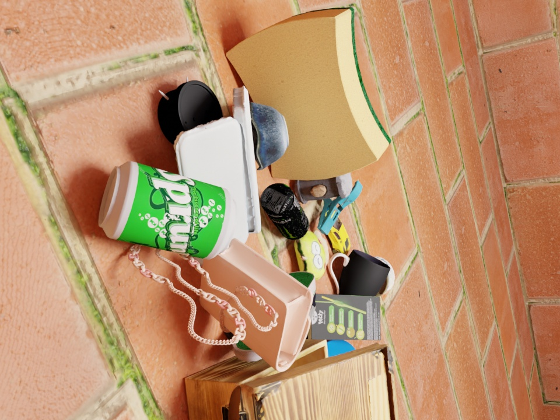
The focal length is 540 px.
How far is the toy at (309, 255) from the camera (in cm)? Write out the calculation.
Edges: (314, 233), (314, 278)
True size ~ 8.1 cm
Apparent size = 278 - 233 = 45 px
Depth = focal length * true size / apparent size = 540 * 8.1 / 45 = 97.2 cm
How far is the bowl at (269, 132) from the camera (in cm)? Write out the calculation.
Edges: (254, 102), (261, 169)
True size ~ 10.4 cm
Apparent size = sqrt((261 - 254)**2 + (169 - 102)**2) = 67 px
Depth = focal length * true size / apparent size = 540 * 10.4 / 67 = 83.8 cm
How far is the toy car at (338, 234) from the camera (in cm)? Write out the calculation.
Edges: (336, 221), (348, 253)
True size ~ 6.9 cm
Apparent size = sqrt((348 - 336)**2 + (253 - 221)**2) = 34 px
Depth = focal length * true size / apparent size = 540 * 6.9 / 34 = 109.6 cm
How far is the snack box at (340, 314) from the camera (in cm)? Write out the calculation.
Edges: (311, 316), (380, 319)
True size ~ 12.8 cm
Apparent size = sqrt((380 - 311)**2 + (319 - 316)**2) = 69 px
Depth = focal length * true size / apparent size = 540 * 12.8 / 69 = 100.2 cm
